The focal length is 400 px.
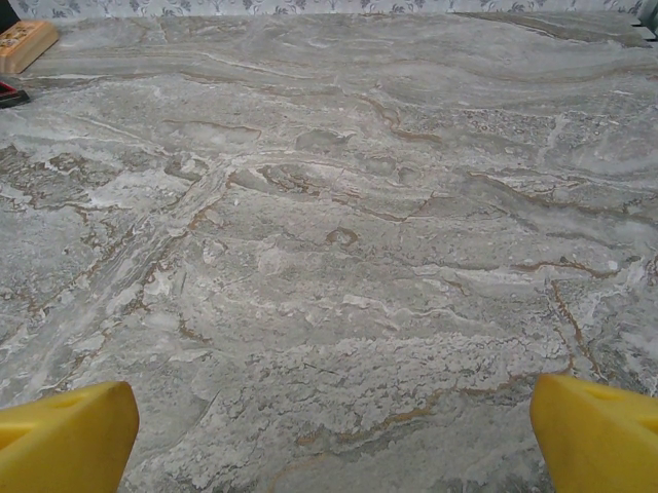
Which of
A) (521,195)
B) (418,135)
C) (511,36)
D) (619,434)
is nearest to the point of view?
(619,434)

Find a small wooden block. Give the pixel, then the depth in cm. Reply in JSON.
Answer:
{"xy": [23, 43], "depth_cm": 31.3}

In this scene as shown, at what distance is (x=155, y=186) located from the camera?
0.734 feet

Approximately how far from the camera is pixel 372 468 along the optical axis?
13.3 cm

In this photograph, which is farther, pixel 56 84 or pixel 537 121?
pixel 56 84

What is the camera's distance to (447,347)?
15.9 cm

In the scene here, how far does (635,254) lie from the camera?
0.184 metres

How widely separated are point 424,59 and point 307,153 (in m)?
0.139

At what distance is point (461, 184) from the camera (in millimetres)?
217

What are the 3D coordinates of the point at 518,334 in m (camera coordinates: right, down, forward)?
(0.076, 0.035, 0.161)

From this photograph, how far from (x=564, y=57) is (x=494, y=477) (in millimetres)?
304

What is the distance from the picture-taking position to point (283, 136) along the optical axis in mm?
249

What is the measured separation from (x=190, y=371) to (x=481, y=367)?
0.370 feet

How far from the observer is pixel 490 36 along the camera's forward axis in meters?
0.325

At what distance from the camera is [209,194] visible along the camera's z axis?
0.716 ft

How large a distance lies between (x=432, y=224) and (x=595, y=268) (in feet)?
0.246

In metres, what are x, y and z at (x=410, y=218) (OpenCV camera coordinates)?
(0.041, -0.014, 0.203)

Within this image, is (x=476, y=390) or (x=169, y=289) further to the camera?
(x=169, y=289)
